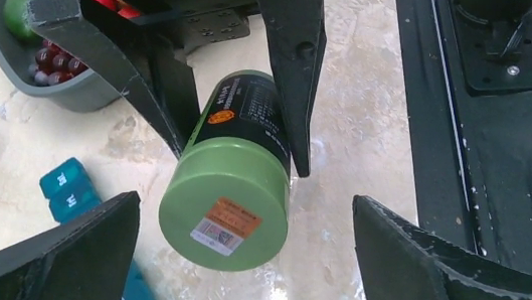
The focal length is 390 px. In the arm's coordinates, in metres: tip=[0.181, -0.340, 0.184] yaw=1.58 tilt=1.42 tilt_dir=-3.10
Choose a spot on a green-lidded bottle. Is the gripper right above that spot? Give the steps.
Green-lidded bottle: pixel (225, 200)
Where the gripper would land: (245, 207)
Offset right in the image ≈ -0.004 m
Offset up in the image ≈ 0.000 m
Image right, in the arm's axes = (cos(yaw), sin(yaw)) = (cos(1.58), sin(1.58)) = (-0.009, 1.000)
Image up, in the arm's axes = (-sin(yaw), cos(yaw)) = (-1.000, -0.009)
Move = offset right × image right + offset up × image up = -0.004 × (-0.009, 1.000) + 0.000 × (-1.000, -0.009) = (0.000, -0.004) m
Goal = tip + move = (0.181, -0.340) + (0.000, -0.004) = (0.181, -0.344) m
Distance to move = √(0.000² + (-0.004)²) = 0.004 m
Lined up (within 0.02 m)? 0.004 < 0.02, so yes
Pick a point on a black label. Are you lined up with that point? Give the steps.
Black label: pixel (243, 110)
Where the gripper would land: (245, 207)
Offset right in the image ≈ -0.003 m
Offset up in the image ≈ 0.049 m
Image right, in the arm's axes = (cos(yaw), sin(yaw)) = (cos(1.58), sin(1.58)) = (-0.009, 1.000)
Image up, in the arm's axes = (-sin(yaw), cos(yaw)) = (-1.000, -0.009)
Move = offset right × image right + offset up × image up = -0.003 × (-0.009, 1.000) + 0.049 × (-1.000, -0.009) = (-0.049, -0.003) m
Goal = tip + move = (0.181, -0.340) + (-0.049, -0.003) = (0.132, -0.343) m
Distance to move = √((-0.049)² + (-0.003)²) = 0.049 m
Lined up (within 0.02 m)? 0.049 ≥ 0.02, so no
